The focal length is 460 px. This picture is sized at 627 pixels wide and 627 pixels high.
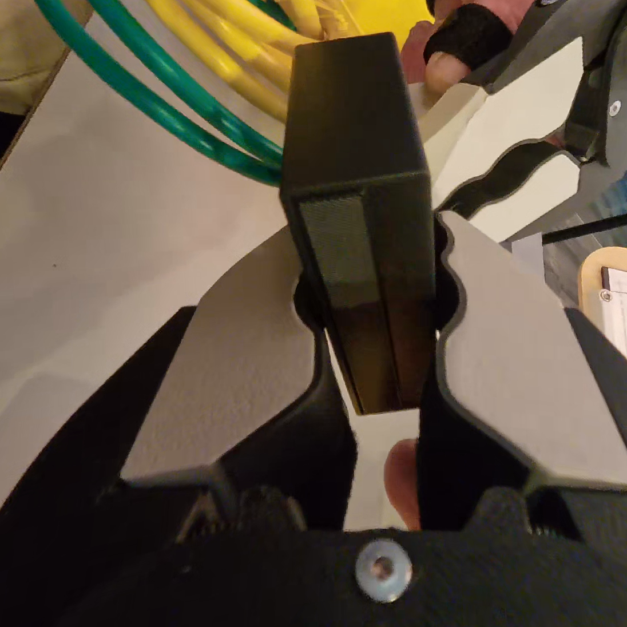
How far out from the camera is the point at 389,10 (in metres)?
0.493

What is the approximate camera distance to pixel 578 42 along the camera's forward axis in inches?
5.09

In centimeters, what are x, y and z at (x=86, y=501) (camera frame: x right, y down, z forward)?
(-2.8, 2.3, 6.7)

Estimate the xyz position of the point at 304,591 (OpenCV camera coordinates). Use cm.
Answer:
(0.0, 2.8, 5.3)

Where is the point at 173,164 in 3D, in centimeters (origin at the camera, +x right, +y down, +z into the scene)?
(-9.5, -10.8, 32.9)

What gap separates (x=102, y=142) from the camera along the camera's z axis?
0.982 ft

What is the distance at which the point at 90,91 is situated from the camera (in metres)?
0.296

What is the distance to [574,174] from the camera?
0.165 metres

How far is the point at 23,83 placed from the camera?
1.135 feet

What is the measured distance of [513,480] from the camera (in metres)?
0.064

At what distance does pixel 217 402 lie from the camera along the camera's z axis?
0.077 metres

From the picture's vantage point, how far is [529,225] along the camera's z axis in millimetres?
170
